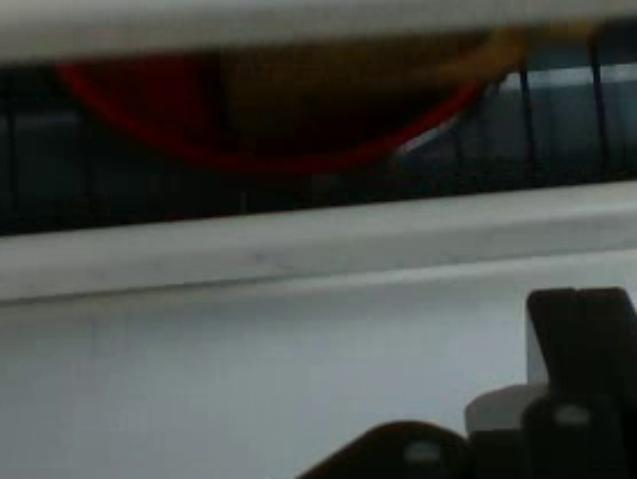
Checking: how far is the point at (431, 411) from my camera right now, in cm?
About 47.5 centimeters.
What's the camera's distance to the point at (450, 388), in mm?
It's 476 millimeters away.
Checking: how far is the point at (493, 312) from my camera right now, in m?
Looks like 0.480 meters.
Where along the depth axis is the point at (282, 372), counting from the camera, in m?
Estimated at 0.479 meters.
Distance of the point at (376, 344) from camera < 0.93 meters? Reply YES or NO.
YES
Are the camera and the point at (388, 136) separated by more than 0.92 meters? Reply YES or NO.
NO
